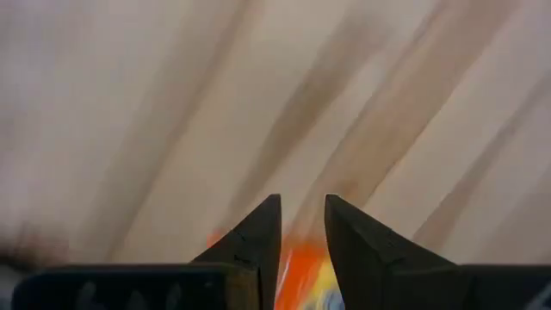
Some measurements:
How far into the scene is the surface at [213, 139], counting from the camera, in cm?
Approximately 19.2 cm.
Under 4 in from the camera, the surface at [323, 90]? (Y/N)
N.
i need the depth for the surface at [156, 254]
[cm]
Approximately 21.3 cm.
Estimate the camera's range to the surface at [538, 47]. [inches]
Approximately 7.0 in.
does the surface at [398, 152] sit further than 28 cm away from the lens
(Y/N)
N.
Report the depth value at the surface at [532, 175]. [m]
Approximately 0.196 m.
